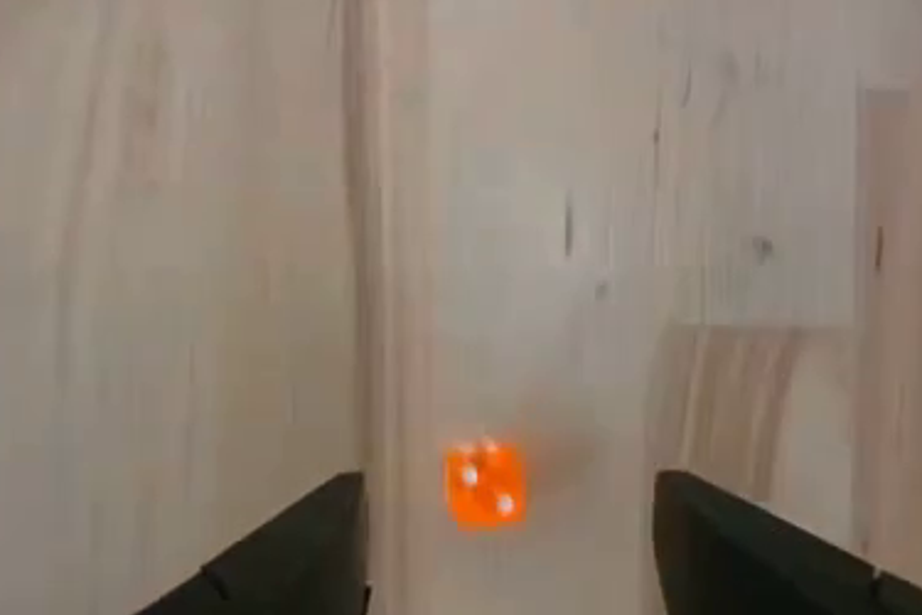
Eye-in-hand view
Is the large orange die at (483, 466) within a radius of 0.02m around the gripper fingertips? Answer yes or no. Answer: no
